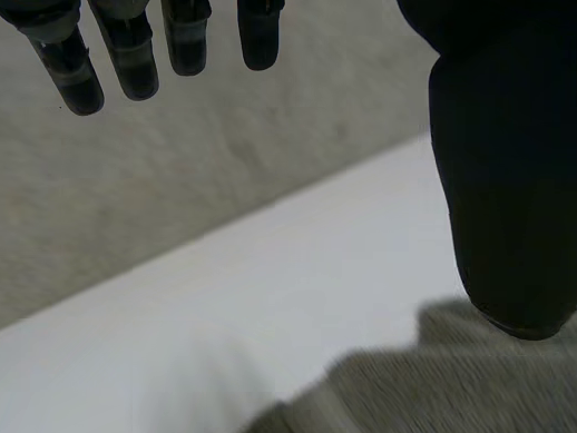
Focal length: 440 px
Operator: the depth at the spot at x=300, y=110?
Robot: About 73.8 cm.
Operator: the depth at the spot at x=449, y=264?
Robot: About 46.5 cm.
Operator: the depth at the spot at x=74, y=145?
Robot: About 60.7 cm.
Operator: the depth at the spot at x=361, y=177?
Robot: About 75.2 cm.
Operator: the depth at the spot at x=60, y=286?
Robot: About 64.4 cm.
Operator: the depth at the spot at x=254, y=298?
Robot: About 50.0 cm.
